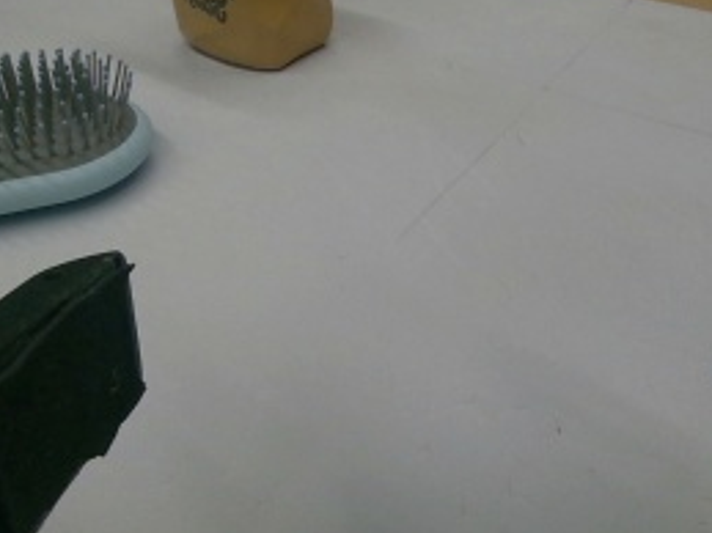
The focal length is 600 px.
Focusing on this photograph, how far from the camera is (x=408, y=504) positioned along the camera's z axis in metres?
0.142

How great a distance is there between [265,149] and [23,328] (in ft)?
0.646

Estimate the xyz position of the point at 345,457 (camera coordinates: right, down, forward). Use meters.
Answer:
(-0.003, 0.048, 0.152)

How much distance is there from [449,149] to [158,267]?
0.415 ft

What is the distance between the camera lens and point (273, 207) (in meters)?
0.225

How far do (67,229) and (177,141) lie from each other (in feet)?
0.210

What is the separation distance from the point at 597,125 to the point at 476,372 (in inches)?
5.97

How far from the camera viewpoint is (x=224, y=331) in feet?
0.599

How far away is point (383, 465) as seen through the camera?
15.0 cm

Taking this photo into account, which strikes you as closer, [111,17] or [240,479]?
[240,479]

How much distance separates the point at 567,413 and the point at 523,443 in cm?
1.6

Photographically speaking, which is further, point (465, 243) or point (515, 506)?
point (465, 243)

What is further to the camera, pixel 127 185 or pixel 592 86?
pixel 592 86

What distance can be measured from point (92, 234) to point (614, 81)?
250mm

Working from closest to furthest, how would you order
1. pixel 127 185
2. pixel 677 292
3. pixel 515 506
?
pixel 515 506
pixel 677 292
pixel 127 185

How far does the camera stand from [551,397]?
0.533 feet

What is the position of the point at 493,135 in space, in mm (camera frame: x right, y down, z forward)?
(60, -57, 259)

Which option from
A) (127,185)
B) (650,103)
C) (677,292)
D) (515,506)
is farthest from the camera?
(650,103)

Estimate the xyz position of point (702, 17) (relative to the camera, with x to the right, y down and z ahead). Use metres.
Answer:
(0.208, -0.150, 0.346)

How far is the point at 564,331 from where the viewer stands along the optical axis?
7.03 inches

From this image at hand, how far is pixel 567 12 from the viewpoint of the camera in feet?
1.171

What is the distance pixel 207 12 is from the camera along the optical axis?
293mm

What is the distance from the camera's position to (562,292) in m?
0.190
